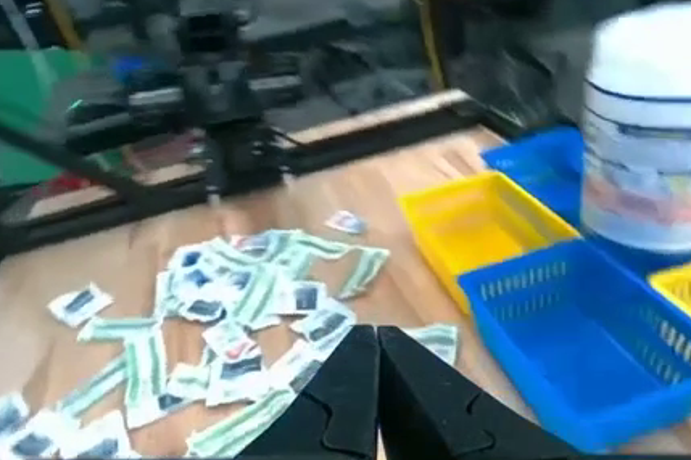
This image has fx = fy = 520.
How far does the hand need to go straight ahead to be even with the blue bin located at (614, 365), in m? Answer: approx. 0.23 m
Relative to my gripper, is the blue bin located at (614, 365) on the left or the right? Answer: right
